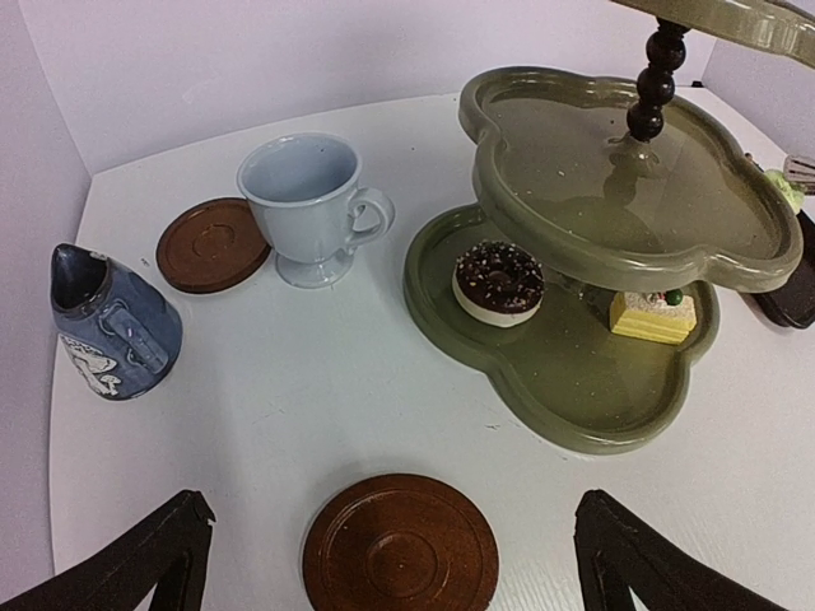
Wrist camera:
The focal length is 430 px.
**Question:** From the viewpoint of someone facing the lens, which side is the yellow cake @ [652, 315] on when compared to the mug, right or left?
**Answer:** left

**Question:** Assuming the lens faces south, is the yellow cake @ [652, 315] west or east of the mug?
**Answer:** west

